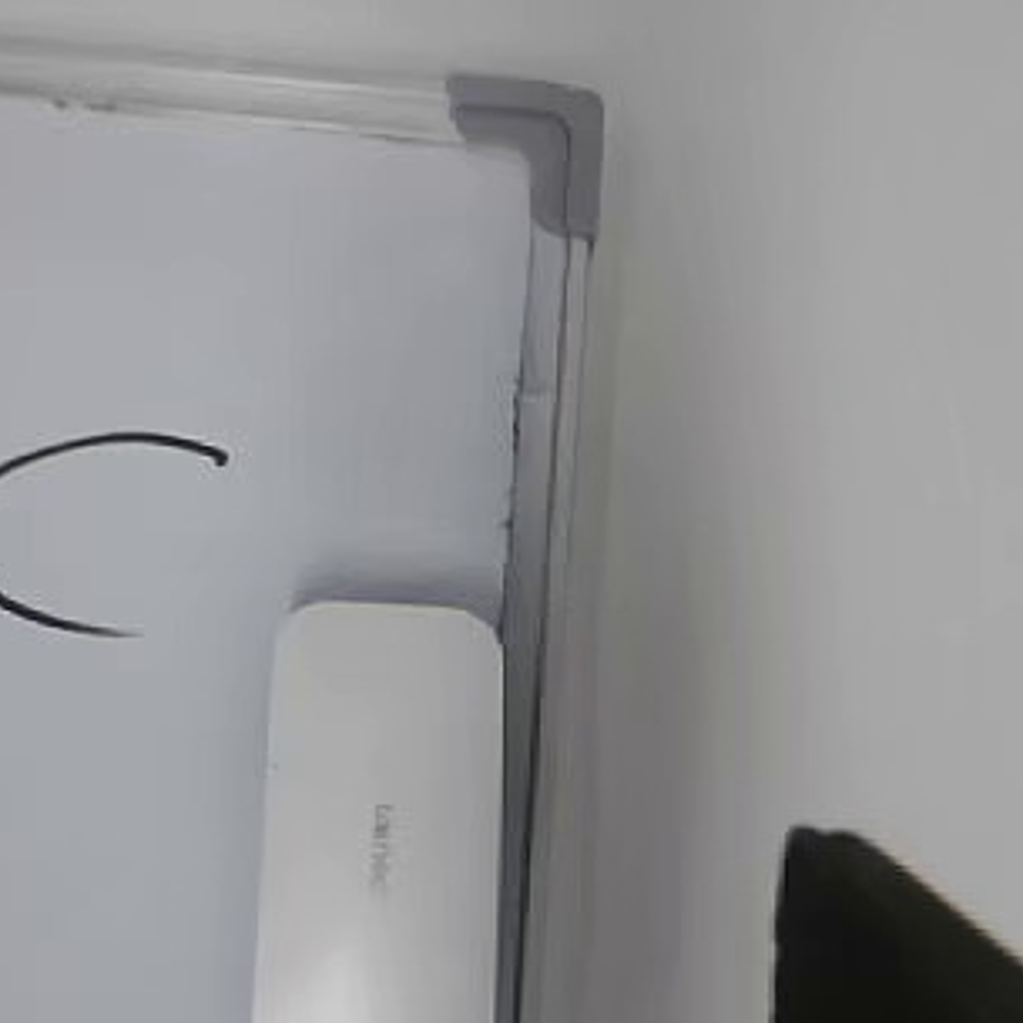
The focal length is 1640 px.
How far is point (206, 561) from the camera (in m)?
0.467
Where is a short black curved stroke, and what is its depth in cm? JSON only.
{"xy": [115, 437], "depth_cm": 47.4}
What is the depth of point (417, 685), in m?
0.459
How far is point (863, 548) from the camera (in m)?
0.473
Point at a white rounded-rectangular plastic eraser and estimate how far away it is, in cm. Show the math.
Position in the image: (377, 940)
Opposite edges: (264, 857), (498, 869)
Apparent size = √((498 - 264)² + (869 - 857)²) = 234 px
Real size ≈ 6.4 cm
Distance from the camera = focal length × real size / apparent size = 1640 × 6.4 / 234 = 44.9 cm
